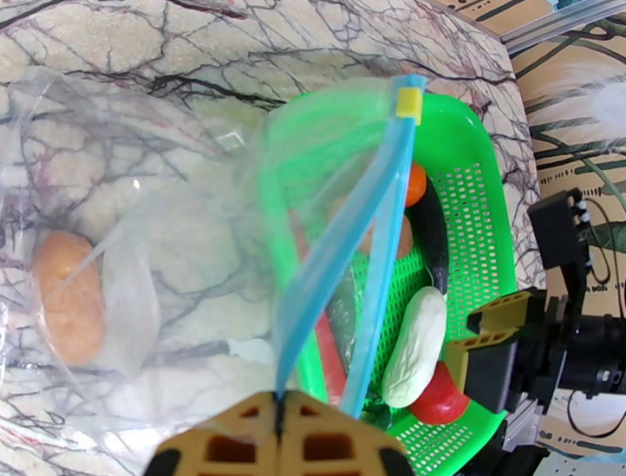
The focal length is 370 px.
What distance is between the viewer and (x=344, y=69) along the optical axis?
370mm

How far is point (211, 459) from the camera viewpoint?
0.061 m

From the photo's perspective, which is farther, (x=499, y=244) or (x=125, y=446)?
(x=499, y=244)

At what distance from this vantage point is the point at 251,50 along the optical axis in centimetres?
31.6

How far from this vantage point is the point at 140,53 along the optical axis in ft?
0.862

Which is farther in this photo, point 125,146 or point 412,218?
point 412,218

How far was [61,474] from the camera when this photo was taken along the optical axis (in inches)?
7.92

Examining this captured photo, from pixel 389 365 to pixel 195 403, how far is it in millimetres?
195

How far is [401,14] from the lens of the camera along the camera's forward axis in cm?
43.8

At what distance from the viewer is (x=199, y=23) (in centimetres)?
29.0

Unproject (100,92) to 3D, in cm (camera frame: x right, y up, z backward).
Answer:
(-17.6, 12.2, -24.5)

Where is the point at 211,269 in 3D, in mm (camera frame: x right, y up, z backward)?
(-82, -25, -288)

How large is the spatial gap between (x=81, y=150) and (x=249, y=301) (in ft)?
0.621

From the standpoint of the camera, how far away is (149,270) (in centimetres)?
26.2

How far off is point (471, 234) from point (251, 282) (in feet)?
0.791

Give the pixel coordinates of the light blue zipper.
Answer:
(383, 254)

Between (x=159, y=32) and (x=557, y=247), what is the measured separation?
0.363 metres

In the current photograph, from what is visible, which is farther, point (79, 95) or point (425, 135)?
point (425, 135)
